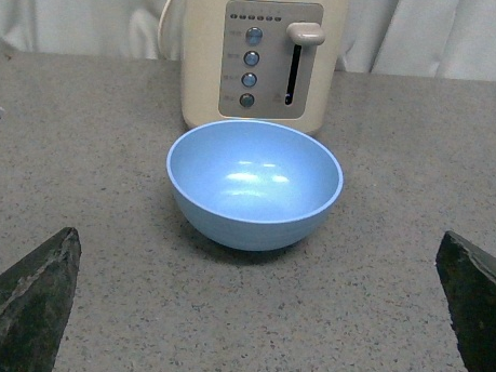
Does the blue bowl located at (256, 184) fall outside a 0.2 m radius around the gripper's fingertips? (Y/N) Y
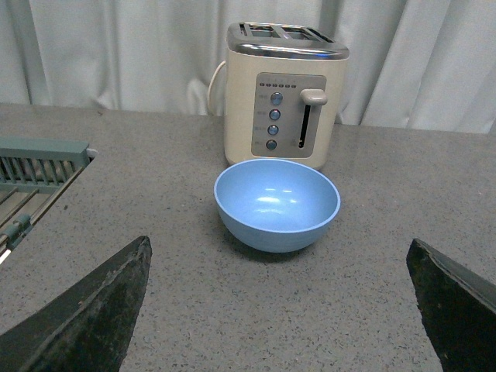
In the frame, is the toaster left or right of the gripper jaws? right
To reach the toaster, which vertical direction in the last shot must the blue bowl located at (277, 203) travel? up
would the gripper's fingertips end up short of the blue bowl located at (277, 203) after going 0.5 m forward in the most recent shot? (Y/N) N
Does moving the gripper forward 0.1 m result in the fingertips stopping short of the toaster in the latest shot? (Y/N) Y
